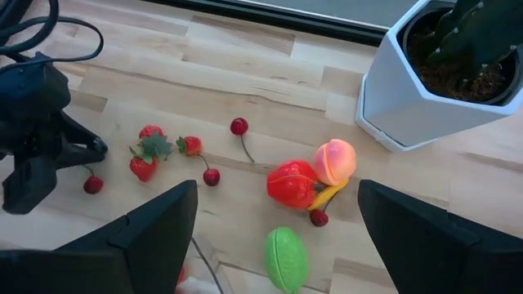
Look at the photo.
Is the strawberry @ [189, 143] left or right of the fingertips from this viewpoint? left
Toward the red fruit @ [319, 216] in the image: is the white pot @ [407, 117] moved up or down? down
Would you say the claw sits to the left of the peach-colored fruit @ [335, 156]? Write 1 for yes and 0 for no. 1
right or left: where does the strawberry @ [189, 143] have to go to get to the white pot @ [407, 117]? right
